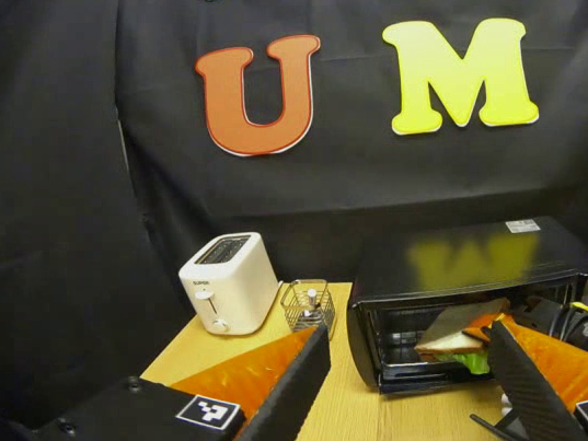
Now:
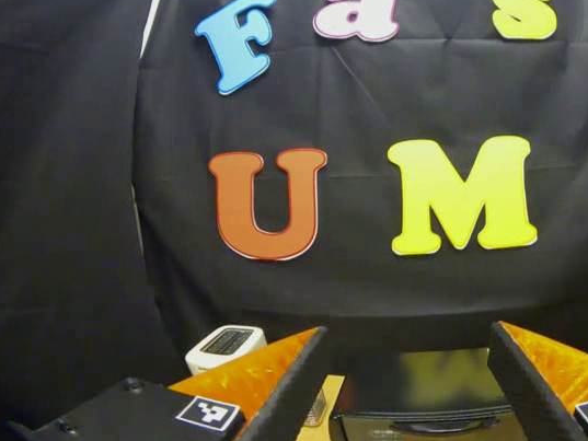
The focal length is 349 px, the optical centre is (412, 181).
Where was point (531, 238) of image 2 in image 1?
[533, 115]
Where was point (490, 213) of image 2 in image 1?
[490, 90]
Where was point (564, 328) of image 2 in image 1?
[572, 215]
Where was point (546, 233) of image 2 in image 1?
[548, 111]
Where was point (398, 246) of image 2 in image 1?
[398, 126]
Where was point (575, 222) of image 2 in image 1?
[575, 101]
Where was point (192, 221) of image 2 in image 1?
[179, 126]
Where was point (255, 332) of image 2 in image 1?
[252, 237]
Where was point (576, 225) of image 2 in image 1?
[576, 105]
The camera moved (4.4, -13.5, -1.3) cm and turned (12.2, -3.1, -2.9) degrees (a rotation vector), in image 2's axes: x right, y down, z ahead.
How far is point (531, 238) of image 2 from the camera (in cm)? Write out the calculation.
Match in image 1: (533, 115)
Lens distortion: too large to triangulate
Depth ≈ 76.8 cm
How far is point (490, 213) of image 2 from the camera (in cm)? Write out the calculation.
Match in image 1: (490, 90)
Lens distortion: too large to triangulate
Depth ≈ 77.4 cm
